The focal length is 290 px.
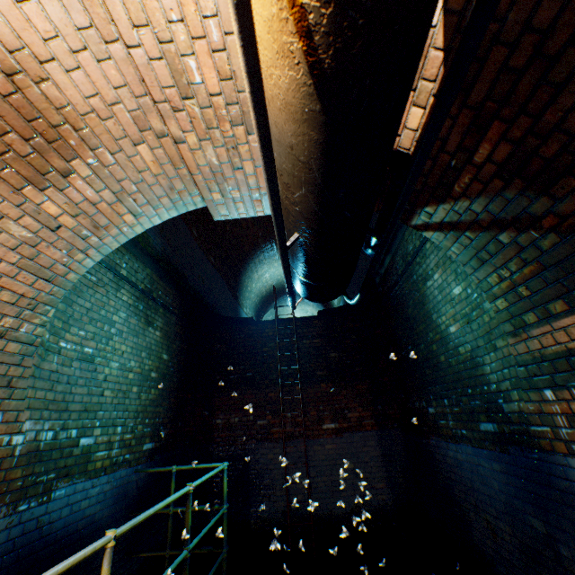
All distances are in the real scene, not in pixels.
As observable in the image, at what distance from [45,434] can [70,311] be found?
129 cm

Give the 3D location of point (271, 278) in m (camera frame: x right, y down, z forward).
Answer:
(-0.86, -0.52, 15.77)

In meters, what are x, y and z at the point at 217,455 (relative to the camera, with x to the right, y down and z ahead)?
(-1.48, 3.56, 6.11)

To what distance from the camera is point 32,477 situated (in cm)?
272

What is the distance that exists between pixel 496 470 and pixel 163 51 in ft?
15.1

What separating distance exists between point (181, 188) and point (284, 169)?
6.26 ft

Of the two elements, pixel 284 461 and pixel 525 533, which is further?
pixel 525 533

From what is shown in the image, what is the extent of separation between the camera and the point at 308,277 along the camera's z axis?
1840 mm

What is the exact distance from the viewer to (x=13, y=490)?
254 centimetres

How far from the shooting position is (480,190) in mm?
1967

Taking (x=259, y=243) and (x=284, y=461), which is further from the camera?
(x=259, y=243)

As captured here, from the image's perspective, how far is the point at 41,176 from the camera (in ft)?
6.63

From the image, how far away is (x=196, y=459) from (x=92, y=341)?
12.2ft

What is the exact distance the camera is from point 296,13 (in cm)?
63

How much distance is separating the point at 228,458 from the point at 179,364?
7.40 ft

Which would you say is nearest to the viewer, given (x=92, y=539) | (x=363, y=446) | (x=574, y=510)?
(x=574, y=510)

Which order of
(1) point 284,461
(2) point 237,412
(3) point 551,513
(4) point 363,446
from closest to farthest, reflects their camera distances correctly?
(1) point 284,461 < (3) point 551,513 < (4) point 363,446 < (2) point 237,412

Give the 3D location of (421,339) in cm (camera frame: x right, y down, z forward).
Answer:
(216, 83, 461)

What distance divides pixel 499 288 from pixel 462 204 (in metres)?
0.78

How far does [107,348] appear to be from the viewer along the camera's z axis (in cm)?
396

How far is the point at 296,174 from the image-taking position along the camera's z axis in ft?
3.51

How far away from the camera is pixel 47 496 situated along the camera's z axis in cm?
286
